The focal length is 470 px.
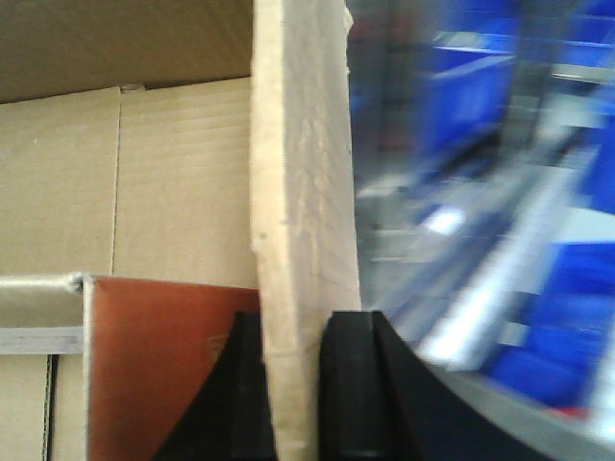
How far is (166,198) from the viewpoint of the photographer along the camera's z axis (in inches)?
12.10

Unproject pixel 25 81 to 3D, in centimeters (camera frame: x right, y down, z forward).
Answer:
(-18.2, -8.7, 30.9)

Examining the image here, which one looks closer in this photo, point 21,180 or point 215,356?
point 215,356

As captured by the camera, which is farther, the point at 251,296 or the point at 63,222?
the point at 63,222

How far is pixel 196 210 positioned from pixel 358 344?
8.79 inches

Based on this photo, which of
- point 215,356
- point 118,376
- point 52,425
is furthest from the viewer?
point 52,425

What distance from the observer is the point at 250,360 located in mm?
88

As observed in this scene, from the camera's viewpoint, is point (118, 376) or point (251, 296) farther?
point (251, 296)

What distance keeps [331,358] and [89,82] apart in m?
0.299

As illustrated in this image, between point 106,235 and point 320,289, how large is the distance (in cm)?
24.4

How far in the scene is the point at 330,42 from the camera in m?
0.172

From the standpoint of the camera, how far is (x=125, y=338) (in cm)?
12.5

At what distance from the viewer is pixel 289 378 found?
0.256ft

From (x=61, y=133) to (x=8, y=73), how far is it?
2.01 inches

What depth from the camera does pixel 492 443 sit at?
0.215 ft

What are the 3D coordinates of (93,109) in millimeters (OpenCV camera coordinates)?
(-148, -74, 332)

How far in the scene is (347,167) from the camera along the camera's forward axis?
199 millimetres

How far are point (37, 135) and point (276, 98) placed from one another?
0.313 m

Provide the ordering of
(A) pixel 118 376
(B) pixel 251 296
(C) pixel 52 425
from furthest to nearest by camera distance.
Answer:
(C) pixel 52 425 → (B) pixel 251 296 → (A) pixel 118 376

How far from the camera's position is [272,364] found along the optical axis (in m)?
0.078

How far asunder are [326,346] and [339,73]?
0.427ft

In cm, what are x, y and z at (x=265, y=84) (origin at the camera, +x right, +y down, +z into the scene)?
(-0.7, -2.4, 8.6)

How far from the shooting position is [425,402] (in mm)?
75
